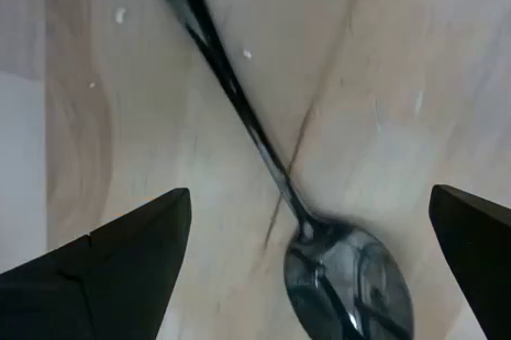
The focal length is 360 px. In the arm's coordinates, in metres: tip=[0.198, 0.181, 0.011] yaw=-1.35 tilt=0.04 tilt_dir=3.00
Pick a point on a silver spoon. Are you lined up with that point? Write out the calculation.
Silver spoon: pixel (344, 281)
Going straight down, the gripper lands at: (315, 175)
Gap right in the picture ~ 0.013 m
Gap up in the picture ~ -0.040 m
Picture right, in the arm's axes = (cos(yaw), sin(yaw)) = (cos(-1.35), sin(-1.35)) = (0.219, -0.976)
Picture up, in the arm's axes = (-sin(yaw), cos(yaw)) = (0.976, 0.219)
Move = gap right * picture right + gap up * picture up = 0.013 * (0.219, -0.976) + (-0.040) * (0.976, 0.219) = (-0.036, -0.021) m
Goal = tip + move = (0.198, 0.181) + (-0.036, -0.021) = (0.162, 0.160) m
Distance to move = sqrt((-0.036)**2 + (-0.021)**2) = 0.042 m
Lined up (within 0.02 m)? 0.042 >= 0.02, so no
